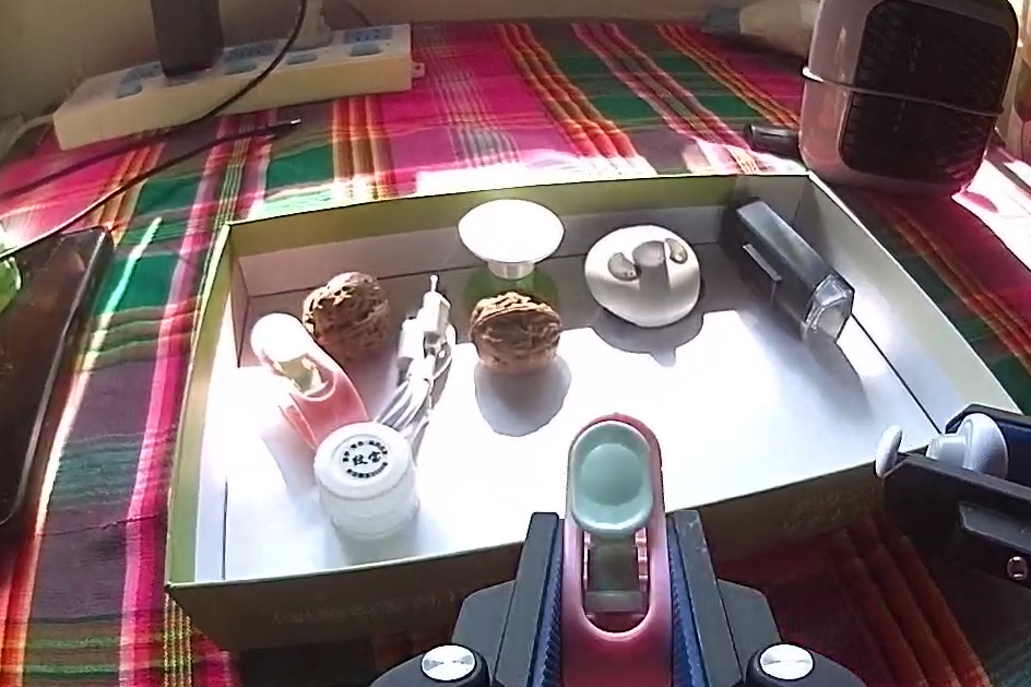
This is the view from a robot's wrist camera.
Of the round white earbud case and the small heater, the camera is farther from the small heater.
Of the charger and the white cap, the camera is farther from the charger.
Of the black lighter and the white jar, the camera is farther from the black lighter.
The width across the round white earbud case works out to 4.4 cm.
The width of the black lighter is 2.7 cm.
